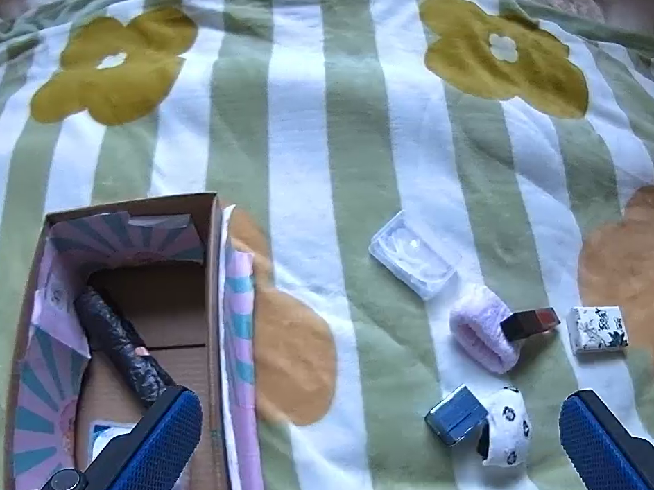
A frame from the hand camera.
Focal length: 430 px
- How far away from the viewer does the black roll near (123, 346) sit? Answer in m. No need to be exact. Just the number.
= 0.30
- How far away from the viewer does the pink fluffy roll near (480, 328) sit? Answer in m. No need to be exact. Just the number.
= 0.37
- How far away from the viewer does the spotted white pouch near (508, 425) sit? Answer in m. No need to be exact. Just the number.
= 0.32
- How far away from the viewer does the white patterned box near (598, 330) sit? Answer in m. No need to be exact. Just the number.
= 0.39
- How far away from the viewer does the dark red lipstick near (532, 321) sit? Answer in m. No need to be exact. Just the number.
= 0.36
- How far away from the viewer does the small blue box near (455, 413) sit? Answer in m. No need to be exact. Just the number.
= 0.32
